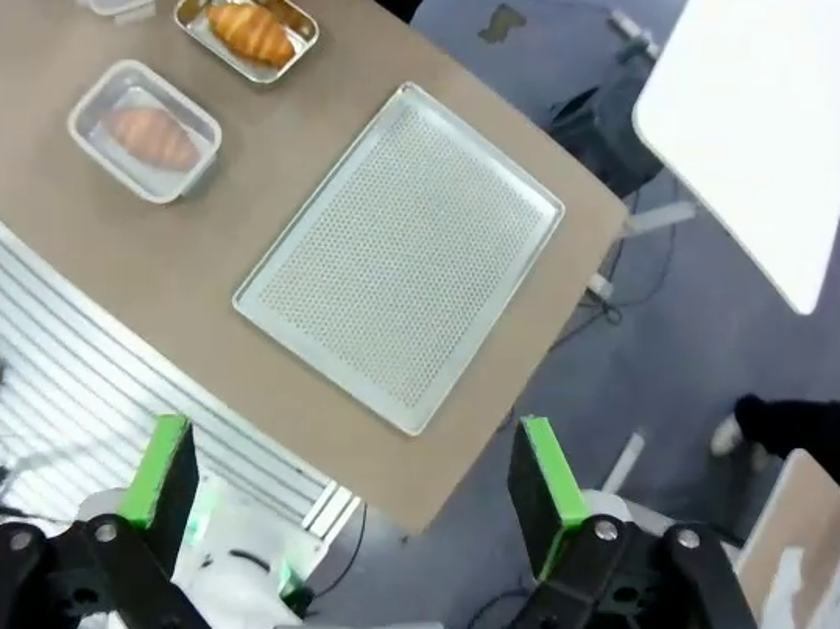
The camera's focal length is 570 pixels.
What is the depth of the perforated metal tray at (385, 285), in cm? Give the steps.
True size: about 40.6 cm
Edges: (321, 371), (494, 146)
Apparent size = sqrt((494 - 321)^2 + (371 - 146)^2) = 284 px
Depth = focal length * true size / apparent size = 570 * 40.6 / 284 = 81.5 cm
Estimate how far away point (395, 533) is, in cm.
160.4
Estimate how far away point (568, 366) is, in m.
1.715
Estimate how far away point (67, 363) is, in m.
0.811
